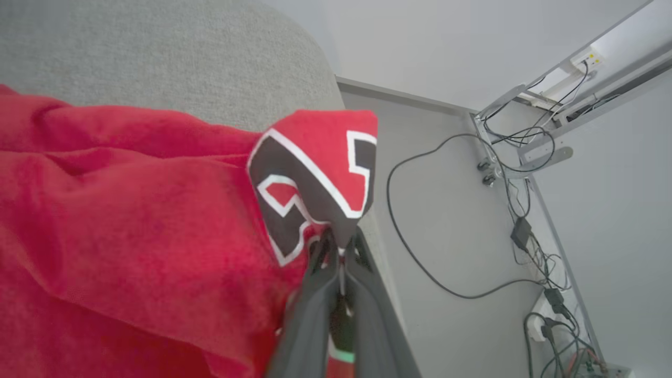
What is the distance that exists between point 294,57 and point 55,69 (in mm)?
195

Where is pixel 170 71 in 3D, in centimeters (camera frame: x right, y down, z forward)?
(-13.4, -9.5, 20.9)

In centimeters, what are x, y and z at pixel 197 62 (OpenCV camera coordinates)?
(-12.2, -11.1, 22.7)

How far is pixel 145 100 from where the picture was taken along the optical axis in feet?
0.62

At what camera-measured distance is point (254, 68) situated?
25.8 cm

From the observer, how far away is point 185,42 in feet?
0.76

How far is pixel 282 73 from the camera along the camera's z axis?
272 mm

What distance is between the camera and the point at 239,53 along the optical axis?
0.843 feet

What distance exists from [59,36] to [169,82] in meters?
0.08

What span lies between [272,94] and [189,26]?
0.10m

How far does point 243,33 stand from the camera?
0.28 metres

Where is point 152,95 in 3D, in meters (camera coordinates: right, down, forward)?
(-0.137, -0.069, 0.192)

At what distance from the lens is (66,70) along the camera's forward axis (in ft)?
0.56

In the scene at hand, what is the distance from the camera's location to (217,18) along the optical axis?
0.27 metres

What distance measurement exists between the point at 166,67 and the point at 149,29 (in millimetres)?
46

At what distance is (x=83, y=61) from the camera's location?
0.18m
